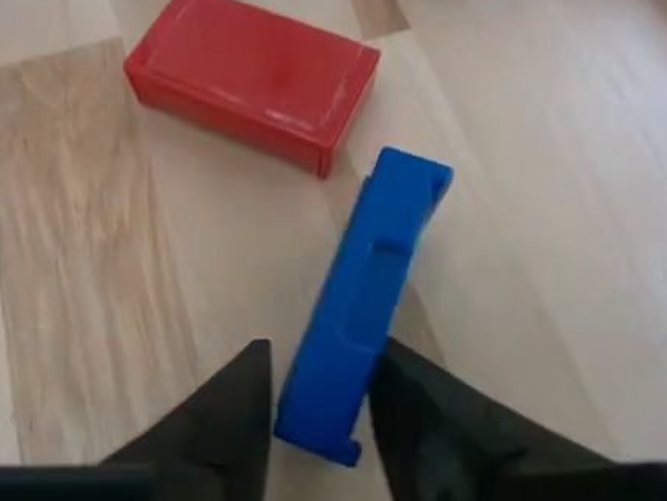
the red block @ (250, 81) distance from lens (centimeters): 13
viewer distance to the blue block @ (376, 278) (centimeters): 10
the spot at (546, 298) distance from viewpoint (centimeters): 13
